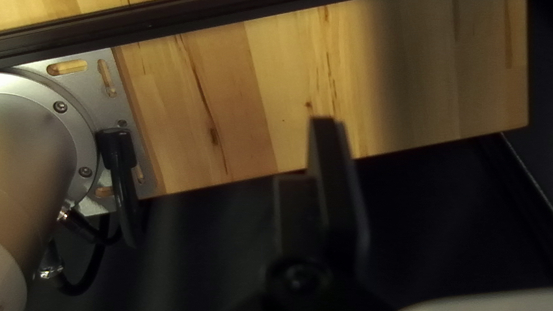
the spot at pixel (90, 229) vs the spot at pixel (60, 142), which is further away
The spot at pixel (90, 229).
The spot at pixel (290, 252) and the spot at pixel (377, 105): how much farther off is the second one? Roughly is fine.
398 mm.
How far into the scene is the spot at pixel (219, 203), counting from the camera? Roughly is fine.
649 mm.
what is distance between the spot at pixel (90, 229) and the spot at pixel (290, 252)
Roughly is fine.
453 mm.
